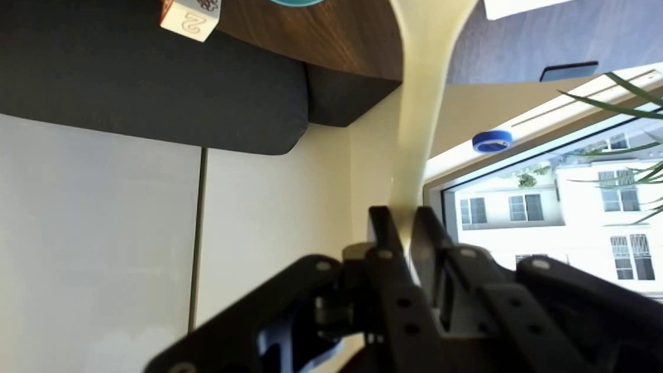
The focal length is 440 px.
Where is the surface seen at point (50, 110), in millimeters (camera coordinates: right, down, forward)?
(-852, -231, 1302)

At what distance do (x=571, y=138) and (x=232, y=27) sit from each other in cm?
98.8

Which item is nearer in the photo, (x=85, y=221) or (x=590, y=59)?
(x=590, y=59)

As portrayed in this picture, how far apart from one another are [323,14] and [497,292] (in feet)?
1.083

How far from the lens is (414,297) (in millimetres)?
99

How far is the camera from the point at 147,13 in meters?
1.229

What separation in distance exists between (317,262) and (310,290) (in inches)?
0.47

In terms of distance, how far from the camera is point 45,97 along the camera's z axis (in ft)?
4.093

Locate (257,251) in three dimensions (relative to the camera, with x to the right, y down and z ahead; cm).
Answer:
(-26.3, 23.3, 154.6)

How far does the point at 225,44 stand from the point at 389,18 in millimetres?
1024

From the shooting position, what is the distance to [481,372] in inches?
3.37

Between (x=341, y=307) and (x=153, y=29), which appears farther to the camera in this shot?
(x=153, y=29)

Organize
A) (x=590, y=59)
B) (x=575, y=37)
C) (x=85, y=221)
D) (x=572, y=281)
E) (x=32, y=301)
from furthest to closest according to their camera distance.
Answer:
(x=85, y=221) → (x=32, y=301) → (x=590, y=59) → (x=575, y=37) → (x=572, y=281)

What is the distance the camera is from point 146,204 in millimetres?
1432

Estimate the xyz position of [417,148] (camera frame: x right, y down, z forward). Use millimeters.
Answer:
(29, -13, 148)

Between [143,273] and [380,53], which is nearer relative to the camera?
[380,53]

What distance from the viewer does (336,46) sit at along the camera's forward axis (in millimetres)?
423

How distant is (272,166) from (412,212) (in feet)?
5.024

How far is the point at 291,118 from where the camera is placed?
1.456 m

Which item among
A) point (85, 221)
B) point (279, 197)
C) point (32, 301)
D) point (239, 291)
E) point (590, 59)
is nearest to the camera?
point (590, 59)

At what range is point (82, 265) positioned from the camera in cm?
129.7

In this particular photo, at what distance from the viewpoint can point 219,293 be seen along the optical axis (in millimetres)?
1451

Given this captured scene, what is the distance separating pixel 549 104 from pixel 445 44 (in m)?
0.979
